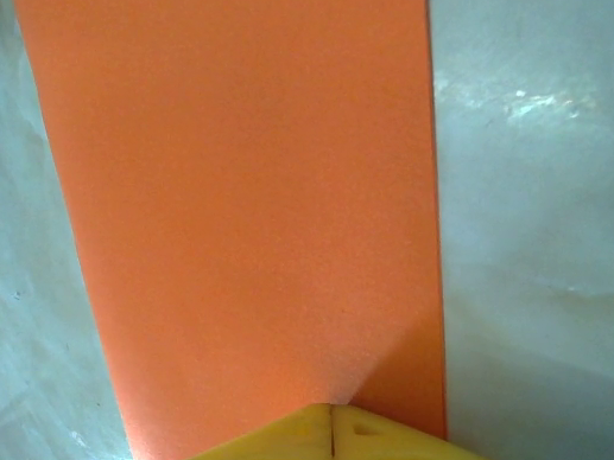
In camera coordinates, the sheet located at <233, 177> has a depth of 3.6 in.
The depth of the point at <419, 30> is 2.5 in.
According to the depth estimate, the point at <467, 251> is 2.6 in from the camera.
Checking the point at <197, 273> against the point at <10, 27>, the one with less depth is the point at <197, 273>.
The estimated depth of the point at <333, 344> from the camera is 3.4 in.
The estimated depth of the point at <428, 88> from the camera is 2.5 in.
